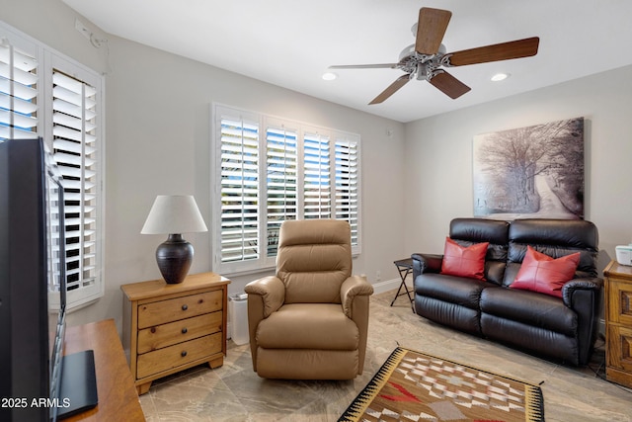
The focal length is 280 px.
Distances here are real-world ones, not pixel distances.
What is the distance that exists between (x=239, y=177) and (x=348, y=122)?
1854 mm

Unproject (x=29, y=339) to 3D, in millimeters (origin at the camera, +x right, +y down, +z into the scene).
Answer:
(-587, 263, 582)

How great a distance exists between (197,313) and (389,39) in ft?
8.68

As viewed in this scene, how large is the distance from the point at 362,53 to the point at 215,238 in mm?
2165

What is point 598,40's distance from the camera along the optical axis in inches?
90.3

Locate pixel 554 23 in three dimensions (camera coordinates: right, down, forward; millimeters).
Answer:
(1742, -1370, 2078)

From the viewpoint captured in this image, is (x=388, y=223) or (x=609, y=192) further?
(x=388, y=223)

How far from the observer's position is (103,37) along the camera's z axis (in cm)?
216

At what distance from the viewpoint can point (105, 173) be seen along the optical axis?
2154 millimetres

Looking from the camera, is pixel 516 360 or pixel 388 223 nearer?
pixel 516 360

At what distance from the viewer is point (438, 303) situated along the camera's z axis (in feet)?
9.81

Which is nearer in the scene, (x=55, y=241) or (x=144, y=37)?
(x=55, y=241)

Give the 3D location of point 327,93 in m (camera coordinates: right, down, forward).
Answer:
(0.14, -1.41, 3.42)

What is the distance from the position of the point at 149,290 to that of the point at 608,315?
11.0 ft

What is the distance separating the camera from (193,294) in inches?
84.5

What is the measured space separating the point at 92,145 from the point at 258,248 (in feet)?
5.30

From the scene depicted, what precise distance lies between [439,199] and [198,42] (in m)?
3.58

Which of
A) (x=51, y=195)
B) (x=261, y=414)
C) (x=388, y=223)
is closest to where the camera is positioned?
(x=51, y=195)

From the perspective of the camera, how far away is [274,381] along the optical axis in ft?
6.86

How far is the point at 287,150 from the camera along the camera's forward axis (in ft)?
10.6

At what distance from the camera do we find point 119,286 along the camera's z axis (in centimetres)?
224

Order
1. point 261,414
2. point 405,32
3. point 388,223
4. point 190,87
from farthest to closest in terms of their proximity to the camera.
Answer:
point 388,223 → point 190,87 → point 405,32 → point 261,414

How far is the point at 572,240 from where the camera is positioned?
2705mm
